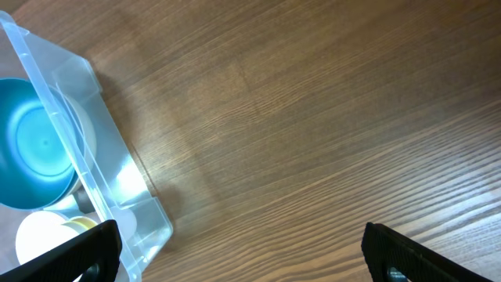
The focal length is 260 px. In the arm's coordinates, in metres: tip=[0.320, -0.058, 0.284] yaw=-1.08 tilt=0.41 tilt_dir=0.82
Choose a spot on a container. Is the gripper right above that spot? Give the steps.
Container: at (113, 197)
Where the gripper would land: (276, 156)
Error right in the image ≈ -0.206 m
Error up in the image ≈ -0.048 m
Image right, in the arm's axes = (cos(yaw), sin(yaw)) = (cos(-1.08), sin(-1.08)) = (0.471, -0.882)
Image up, in the arm's axes = (-sin(yaw), cos(yaw)) = (0.882, 0.471)
Move = error right * image right + error up * image up = -0.206 * (0.471, -0.882) + (-0.048) * (0.882, 0.471) = (-0.139, 0.159) m
Goal = tip + move = (0.320, -0.058) + (-0.139, 0.159) = (0.181, 0.101) m
Distance to move = sqrt((-0.139)^2 + 0.159^2) = 0.211 m
Lined up (within 0.02 m)? 0.211 >= 0.02, so no
